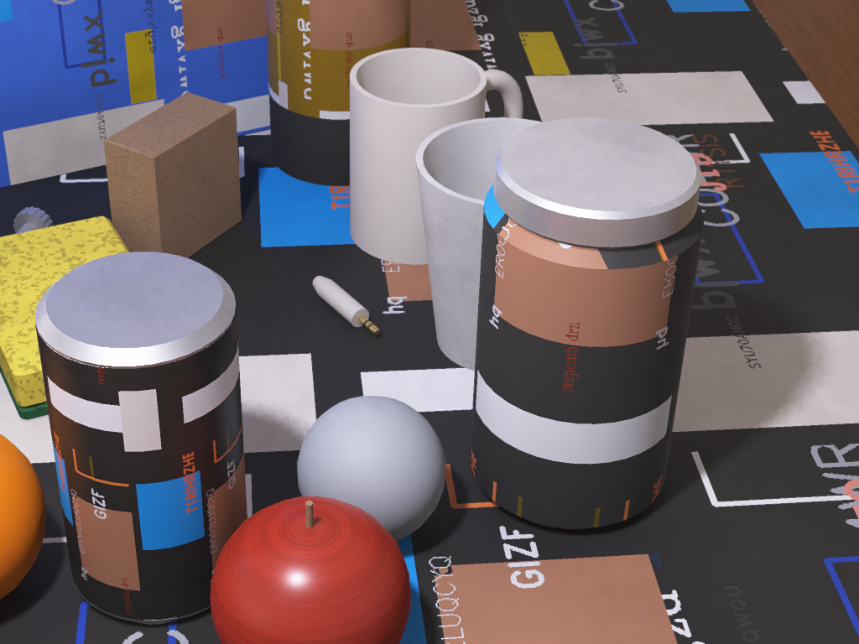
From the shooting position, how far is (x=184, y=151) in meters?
0.72

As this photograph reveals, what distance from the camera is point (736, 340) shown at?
708 mm

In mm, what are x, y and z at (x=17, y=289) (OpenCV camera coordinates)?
(-184, -14, 679)

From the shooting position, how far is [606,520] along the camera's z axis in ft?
1.93

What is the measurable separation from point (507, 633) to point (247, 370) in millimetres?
191

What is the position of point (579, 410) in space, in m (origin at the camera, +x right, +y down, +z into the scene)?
(0.055, 0.032, 0.556)

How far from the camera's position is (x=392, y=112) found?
0.71 meters

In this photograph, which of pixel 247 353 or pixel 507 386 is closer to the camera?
pixel 507 386

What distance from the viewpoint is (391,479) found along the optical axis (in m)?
0.55

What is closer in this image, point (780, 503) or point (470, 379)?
point (780, 503)

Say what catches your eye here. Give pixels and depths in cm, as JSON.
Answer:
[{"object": "jar", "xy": [583, 319], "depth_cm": 53.4}, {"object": "box", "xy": [175, 177], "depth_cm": 72.1}]

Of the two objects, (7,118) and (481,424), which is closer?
(481,424)

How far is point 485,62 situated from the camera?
950mm

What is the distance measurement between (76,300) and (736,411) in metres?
0.30

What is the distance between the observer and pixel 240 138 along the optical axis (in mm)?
858

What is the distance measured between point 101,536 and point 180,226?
24.5 cm

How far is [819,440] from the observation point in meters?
0.65

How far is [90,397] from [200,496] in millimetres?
57
